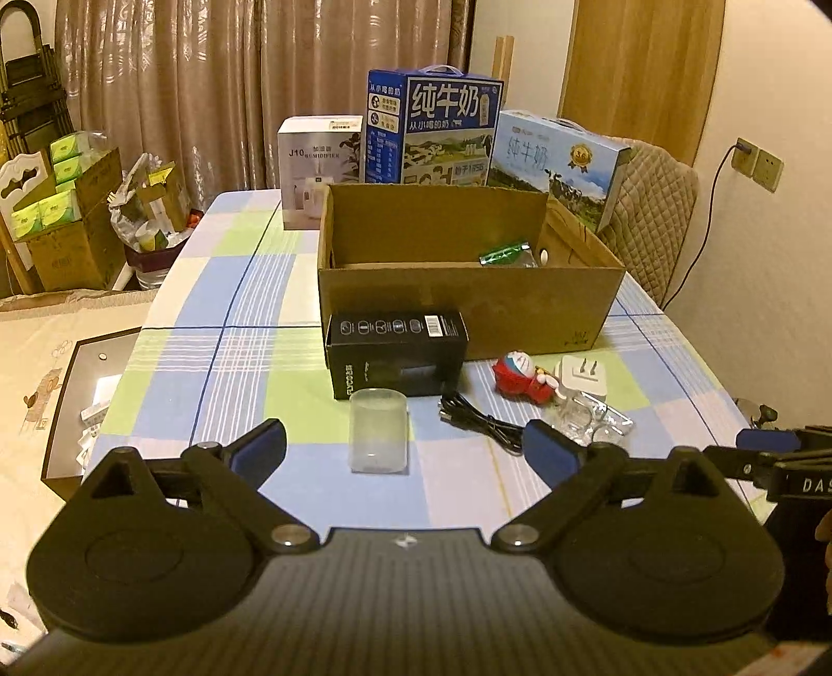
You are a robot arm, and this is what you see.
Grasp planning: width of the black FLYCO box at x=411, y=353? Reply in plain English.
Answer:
To fit around the black FLYCO box at x=411, y=353, the fingers should spread 7.6 cm.
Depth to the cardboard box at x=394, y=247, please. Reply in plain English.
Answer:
The cardboard box at x=394, y=247 lies at roughly 56.3 cm from the camera.
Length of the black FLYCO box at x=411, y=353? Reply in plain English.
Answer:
The longest side of the black FLYCO box at x=411, y=353 is approximately 12.8 cm.
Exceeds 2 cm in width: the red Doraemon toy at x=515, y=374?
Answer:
Yes
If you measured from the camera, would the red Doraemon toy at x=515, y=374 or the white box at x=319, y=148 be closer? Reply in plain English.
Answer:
Looking at the red Doraemon toy at x=515, y=374 and the white box at x=319, y=148, the camera sits closer to the red Doraemon toy.
